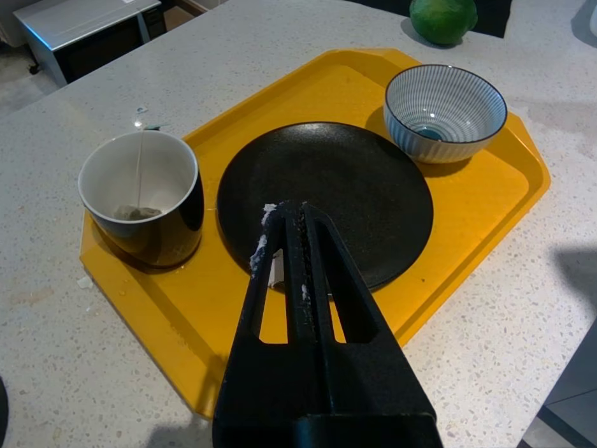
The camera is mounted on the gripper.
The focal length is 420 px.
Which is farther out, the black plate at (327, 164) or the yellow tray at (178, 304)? The black plate.
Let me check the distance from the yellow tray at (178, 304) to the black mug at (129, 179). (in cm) 11.5 cm.
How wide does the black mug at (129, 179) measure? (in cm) 8.9 cm.
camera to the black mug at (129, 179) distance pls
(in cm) 35.6 cm.
